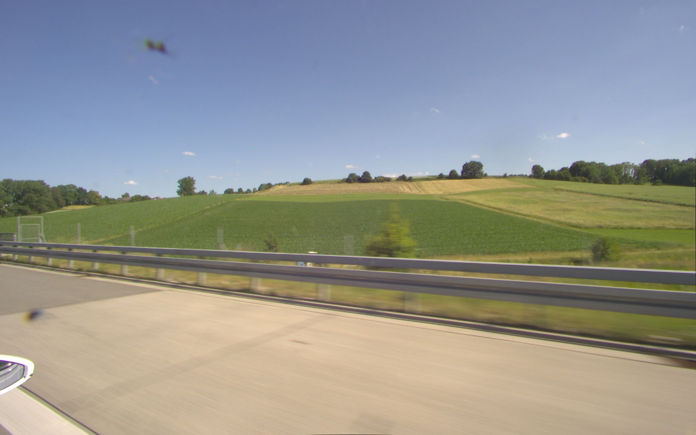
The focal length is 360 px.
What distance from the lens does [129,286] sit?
929cm

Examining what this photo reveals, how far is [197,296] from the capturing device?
7990 millimetres

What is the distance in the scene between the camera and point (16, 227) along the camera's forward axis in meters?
19.6

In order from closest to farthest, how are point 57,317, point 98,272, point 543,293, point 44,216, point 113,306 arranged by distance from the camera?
point 543,293 → point 57,317 → point 113,306 → point 98,272 → point 44,216

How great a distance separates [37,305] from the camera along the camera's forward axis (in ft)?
23.2

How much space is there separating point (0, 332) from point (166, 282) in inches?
190

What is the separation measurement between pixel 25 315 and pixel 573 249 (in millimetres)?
77584

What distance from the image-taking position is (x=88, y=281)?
10.3 metres

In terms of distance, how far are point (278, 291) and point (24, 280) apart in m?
8.22

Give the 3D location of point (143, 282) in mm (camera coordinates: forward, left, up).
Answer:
(10297, 5922, -1622)

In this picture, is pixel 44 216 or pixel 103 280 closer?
pixel 103 280

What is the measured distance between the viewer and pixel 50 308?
679cm

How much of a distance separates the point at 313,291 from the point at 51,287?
6.81 metres

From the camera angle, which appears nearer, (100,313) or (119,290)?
(100,313)

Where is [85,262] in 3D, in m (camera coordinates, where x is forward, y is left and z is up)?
(14.52, 10.75, -1.53)

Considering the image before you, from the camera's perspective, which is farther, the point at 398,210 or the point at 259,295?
the point at 398,210

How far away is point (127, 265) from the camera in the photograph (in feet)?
44.0

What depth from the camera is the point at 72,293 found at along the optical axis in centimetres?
837

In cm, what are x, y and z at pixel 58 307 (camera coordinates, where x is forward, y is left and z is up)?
(693, 564, -156)

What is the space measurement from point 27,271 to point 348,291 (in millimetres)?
12325

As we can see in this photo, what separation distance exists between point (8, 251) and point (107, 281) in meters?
11.0

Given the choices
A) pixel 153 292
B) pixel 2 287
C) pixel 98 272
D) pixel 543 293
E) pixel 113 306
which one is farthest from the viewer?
pixel 98 272

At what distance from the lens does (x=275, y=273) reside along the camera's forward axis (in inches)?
304
